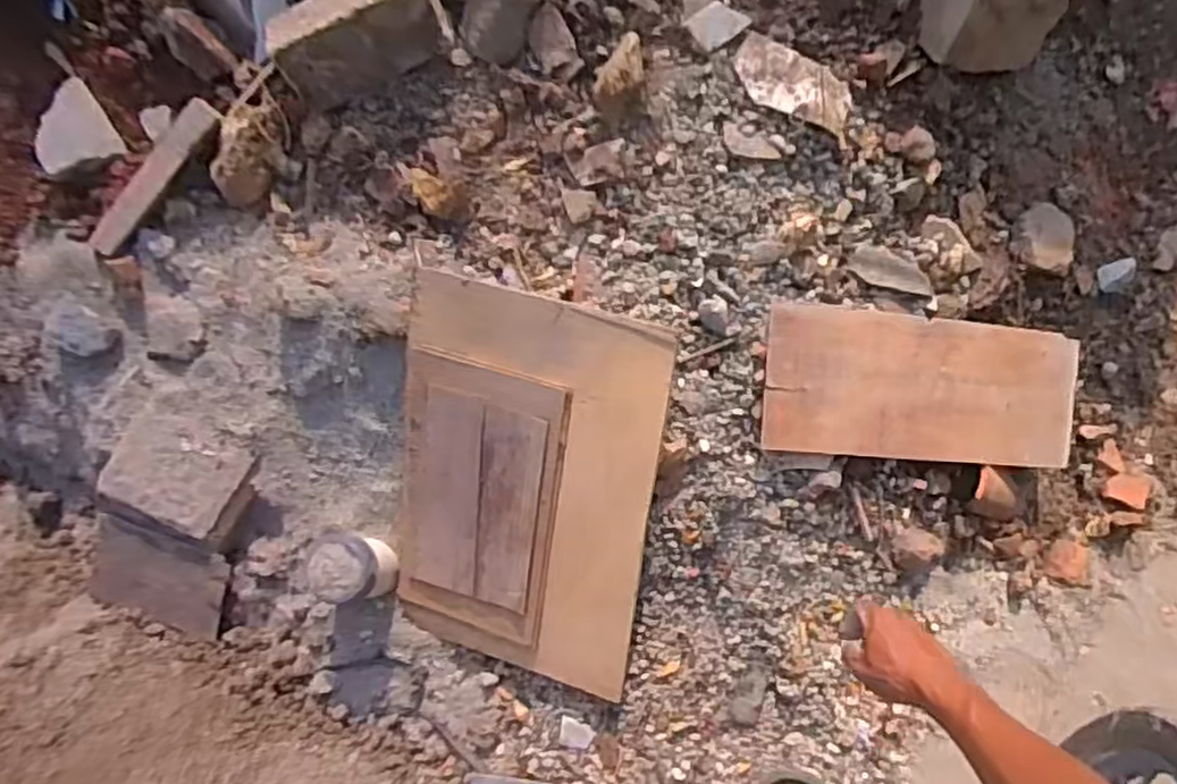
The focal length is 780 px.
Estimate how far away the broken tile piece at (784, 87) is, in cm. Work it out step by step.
Endpoints: (733, 58), (850, 111)
True size ≈ 17.2 cm
Size in the image = sqrt((850 - 733)^2 + (111 - 58)^2) = 128 px
Depth = focal length * true size / size in the image = 780 * 17.2 / 128 = 104.8 cm
